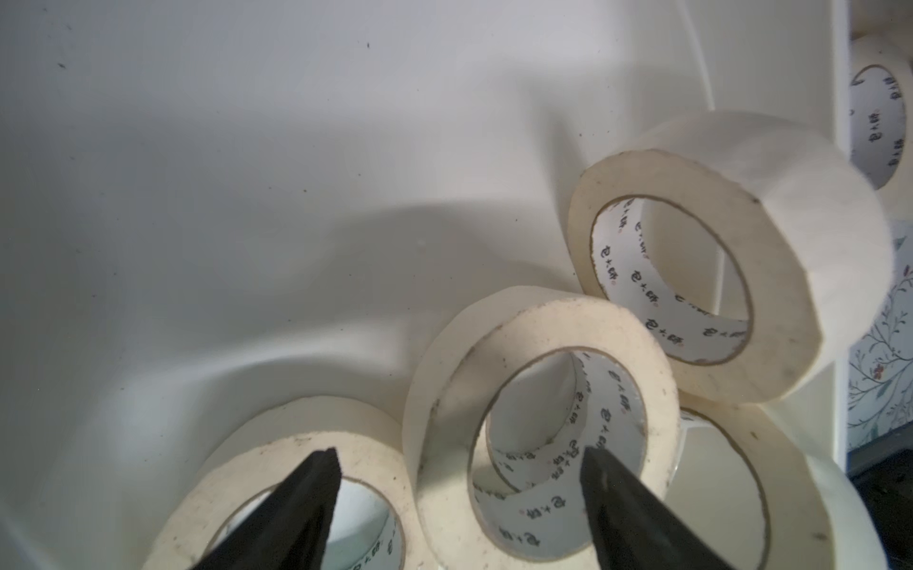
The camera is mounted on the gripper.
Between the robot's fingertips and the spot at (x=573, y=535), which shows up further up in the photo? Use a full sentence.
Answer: In the photo, the robot's fingertips appear further up.
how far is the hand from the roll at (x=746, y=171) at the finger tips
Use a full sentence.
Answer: The distance from the fingertips to the roll at (x=746, y=171) is 12.2 cm.
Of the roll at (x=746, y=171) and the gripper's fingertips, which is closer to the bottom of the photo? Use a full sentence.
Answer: The gripper's fingertips are nearer the bottom of the photo than the roll at (x=746, y=171).
